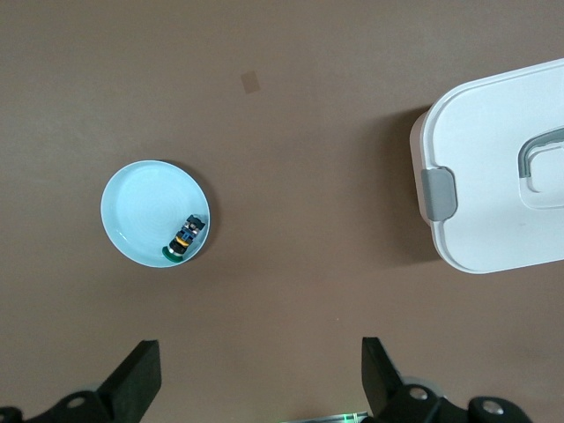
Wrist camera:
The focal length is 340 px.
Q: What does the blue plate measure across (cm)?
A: Looks like 18.5 centimeters.
